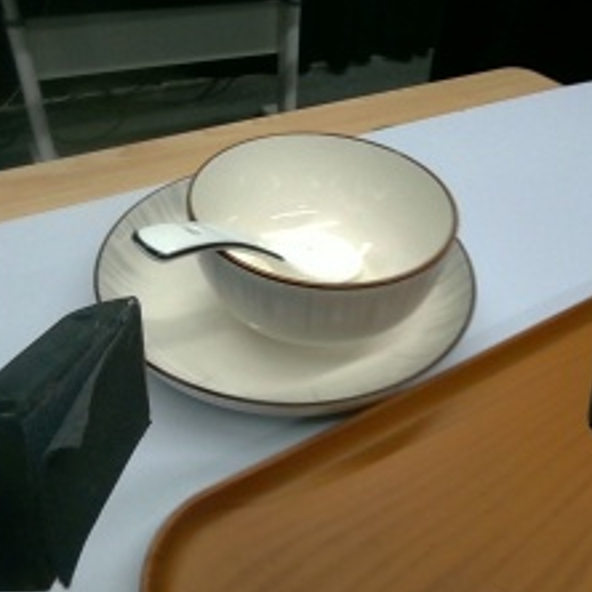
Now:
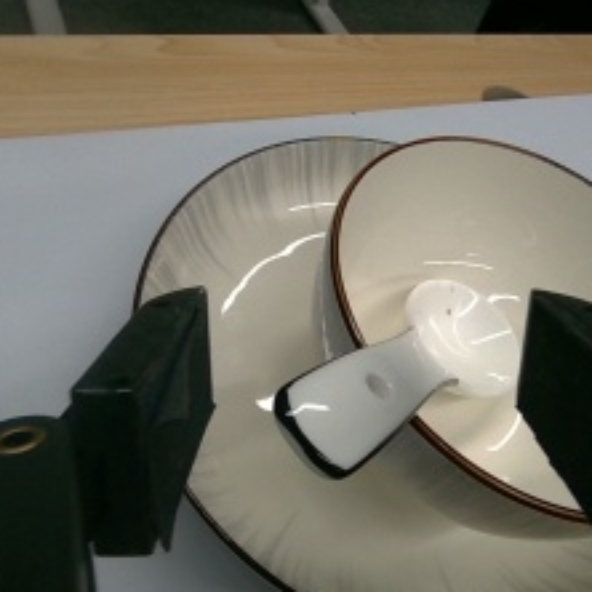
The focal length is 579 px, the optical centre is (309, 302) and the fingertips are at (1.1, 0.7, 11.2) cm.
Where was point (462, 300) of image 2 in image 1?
[308, 236]
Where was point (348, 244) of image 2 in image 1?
[203, 214]
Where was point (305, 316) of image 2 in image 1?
[204, 283]
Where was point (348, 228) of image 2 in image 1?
[200, 206]
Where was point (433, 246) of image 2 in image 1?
[272, 207]
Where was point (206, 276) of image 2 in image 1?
[134, 287]
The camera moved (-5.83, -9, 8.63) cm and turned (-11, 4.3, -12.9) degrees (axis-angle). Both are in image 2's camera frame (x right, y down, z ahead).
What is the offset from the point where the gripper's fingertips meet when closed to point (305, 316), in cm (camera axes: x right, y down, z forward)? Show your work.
In image 1: (204, 283)
Lens distortion: small
With the camera's turn undone = (204, 283) rotated by (11, -4.3, 12.9) degrees = (175, 140)
Disparity in y = 140 - 316 = -176 px
Pixels from centre = 140 - 302 = -162 px
Depth = (focal length · move down - pixels from centre · move ahead) / disparity = (579 · (-9) - (-162) · 8.63) / (-176) = (-5211 - (-1398.06)) / (-176) = -3812.94 / (-176) = 21.7 cm
Right of the camera = (x - centre x) · depth / focal length = (305 - 309) · 21.7 / 579 = -0.1 cm
Down from the camera = (y - centre y) · depth / focal length = (316 - 302) · 21.7 / 579 = 0.5 cm
Offset = (right, down, depth) - fingertips = (-0.1, 0.5, 21.7) - (1.1, 0.7, 11.2) = (-1.2, -0.2, 10.5) cm
Is that point where the fingertips would close? no
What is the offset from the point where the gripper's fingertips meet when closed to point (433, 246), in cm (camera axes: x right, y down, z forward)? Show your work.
In image 1: (272, 207)
Lens distortion: small
With the camera's turn undone = (272, 207) rotated by (11, -4.3, 12.9) degrees = (262, 76)
Disparity in x = 262 - 433 = -171 px
Pixels from centre = 262 - 309 = -47 px
Depth = (focal length · move right - pixels from centre · move ahead) / disparity = (579 · (-5.83) - (-47) · 8.63) / (-171) = (-3375.57 - (-405.61)) / (-171) = -2969.96 / (-171) = 17.4 cm
Right of the camera = (x - centre x) · depth / focal length = (433 - 309) · 17.4 / 579 = 3.7 cm
Down from the camera = (y - centre y) · depth / focal length = (246 - 302) · 17.4 / 579 = -1.7 cm
Offset = (right, down, depth) - fingertips = (3.7, -1.7, 17.4) - (1.1, 0.7, 11.2) = (2.6, -2.4, 6.2) cm
Is that point where the fingertips would close? no
